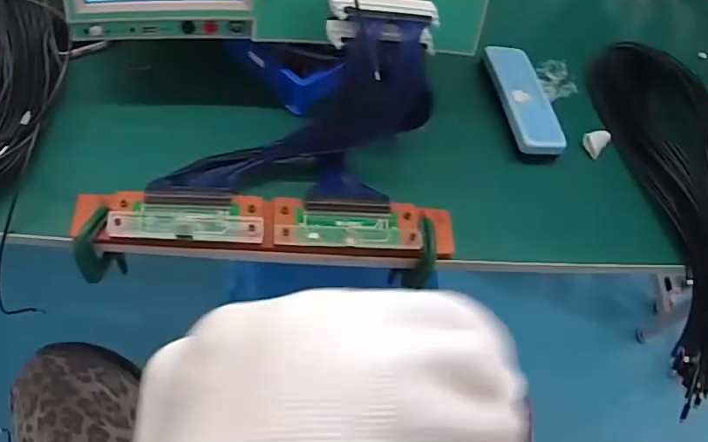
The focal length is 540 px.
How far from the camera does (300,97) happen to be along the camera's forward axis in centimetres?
53.7

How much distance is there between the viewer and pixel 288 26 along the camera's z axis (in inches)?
19.29

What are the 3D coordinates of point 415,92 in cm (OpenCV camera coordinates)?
(6.0, -11.6, 48.5)

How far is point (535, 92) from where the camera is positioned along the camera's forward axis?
0.63 m

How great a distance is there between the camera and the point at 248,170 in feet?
1.64

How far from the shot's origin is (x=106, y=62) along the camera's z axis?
1.834 ft

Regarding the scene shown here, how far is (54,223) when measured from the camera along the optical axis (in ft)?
1.48

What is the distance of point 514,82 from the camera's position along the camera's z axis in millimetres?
630

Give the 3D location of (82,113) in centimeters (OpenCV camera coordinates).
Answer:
(-29.1, -11.9, 51.9)

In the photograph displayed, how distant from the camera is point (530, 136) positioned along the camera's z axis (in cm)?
58.8

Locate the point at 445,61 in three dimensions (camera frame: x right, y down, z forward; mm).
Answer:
(120, -192, 639)

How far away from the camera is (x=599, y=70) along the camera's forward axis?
2.331 ft
